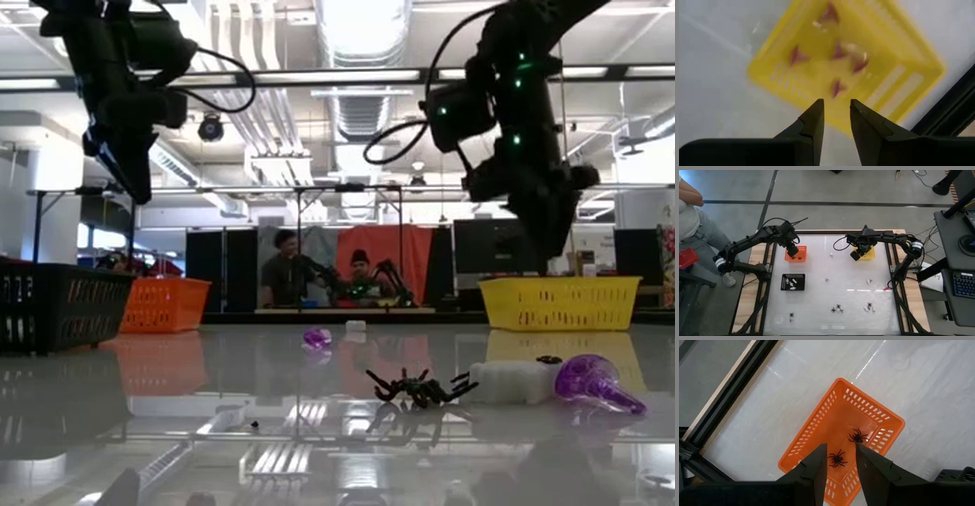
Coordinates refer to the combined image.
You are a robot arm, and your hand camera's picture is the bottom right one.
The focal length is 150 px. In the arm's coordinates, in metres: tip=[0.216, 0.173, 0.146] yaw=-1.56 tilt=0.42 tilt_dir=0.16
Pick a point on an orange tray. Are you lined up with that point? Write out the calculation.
Orange tray: pixel (817, 423)
Where the gripper would land: (840, 441)
Gap right in the image ≈ -0.037 m
Gap up in the image ≈ 0.030 m
Image right, in the arm's axes = (cos(yaw), sin(yaw)) = (cos(-1.56), sin(-1.56)) = (0.011, -1.000)
Image up, in the arm's axes = (-sin(yaw), cos(yaw)) = (1.000, 0.011)
Move = gap right × image right + gap up × image up = -0.037 × (0.011, -1.000) + 0.030 × (1.000, 0.011) = (0.030, 0.037) m
New position = tip + move = (0.216, 0.173) + (0.030, 0.037) = (0.246, 0.210) m
Distance to move = √(0.030² + 0.037²) = 0.048 m
Lined up (within 0.02 m)? 0.048 ≥ 0.02, so no
